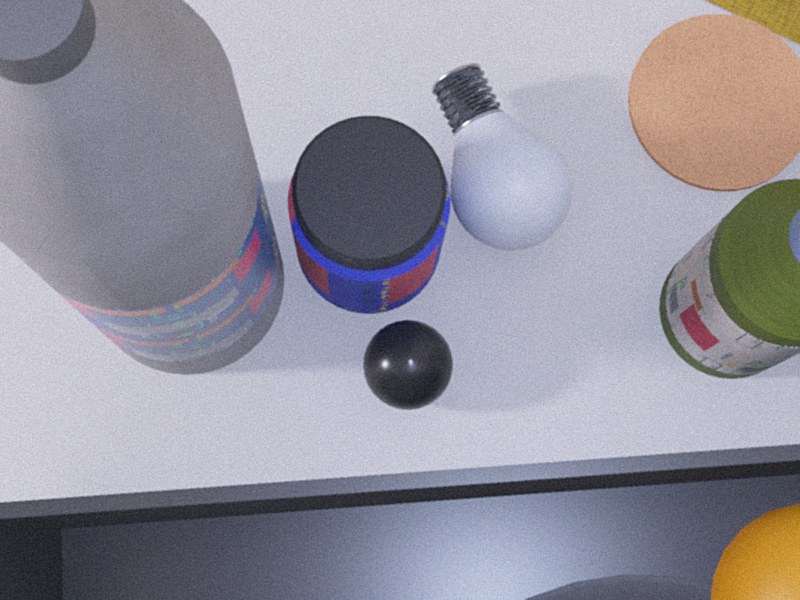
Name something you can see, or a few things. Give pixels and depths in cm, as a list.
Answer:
- jar (368, 213): 52.6 cm
- ball (408, 364): 57.3 cm

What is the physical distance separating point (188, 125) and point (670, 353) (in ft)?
1.035

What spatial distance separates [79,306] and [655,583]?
250 millimetres

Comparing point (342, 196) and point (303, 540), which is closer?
point (342, 196)

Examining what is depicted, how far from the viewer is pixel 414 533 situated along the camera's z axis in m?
0.595

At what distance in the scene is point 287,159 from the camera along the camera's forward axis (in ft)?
2.068

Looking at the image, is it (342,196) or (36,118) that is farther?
(342,196)

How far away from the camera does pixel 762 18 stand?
1378mm

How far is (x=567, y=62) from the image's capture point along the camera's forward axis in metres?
0.643

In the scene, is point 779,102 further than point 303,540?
Yes

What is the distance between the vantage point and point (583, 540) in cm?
59.6

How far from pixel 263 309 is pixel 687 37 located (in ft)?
0.806

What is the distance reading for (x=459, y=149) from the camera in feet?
1.953

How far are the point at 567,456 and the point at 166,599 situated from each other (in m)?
0.188

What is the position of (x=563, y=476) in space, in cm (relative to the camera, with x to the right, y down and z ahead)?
(5.9, 6.4, 48.5)

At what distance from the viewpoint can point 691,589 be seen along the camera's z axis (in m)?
0.536

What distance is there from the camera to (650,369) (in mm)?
615

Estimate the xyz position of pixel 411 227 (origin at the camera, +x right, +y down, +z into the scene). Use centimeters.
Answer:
(0.4, -2.8, 52.5)
